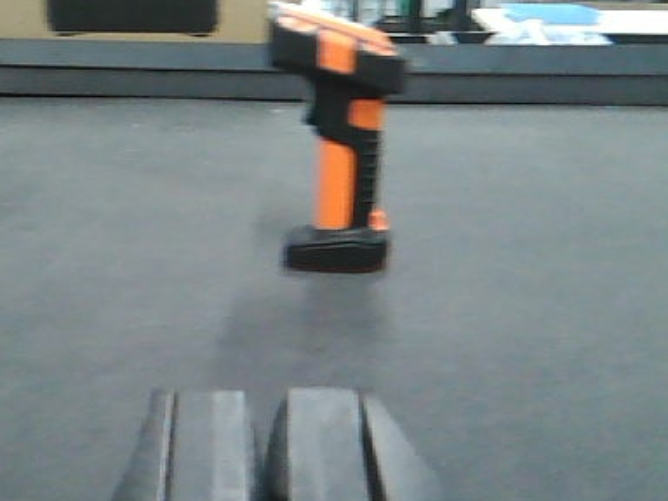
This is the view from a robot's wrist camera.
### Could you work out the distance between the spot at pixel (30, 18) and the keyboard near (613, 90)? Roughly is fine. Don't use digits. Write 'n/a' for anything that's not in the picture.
n/a

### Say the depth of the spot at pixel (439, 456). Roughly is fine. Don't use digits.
Forty-one centimetres.

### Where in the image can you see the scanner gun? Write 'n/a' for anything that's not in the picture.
(340, 138)

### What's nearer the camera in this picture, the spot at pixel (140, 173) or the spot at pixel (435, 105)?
The spot at pixel (140, 173).

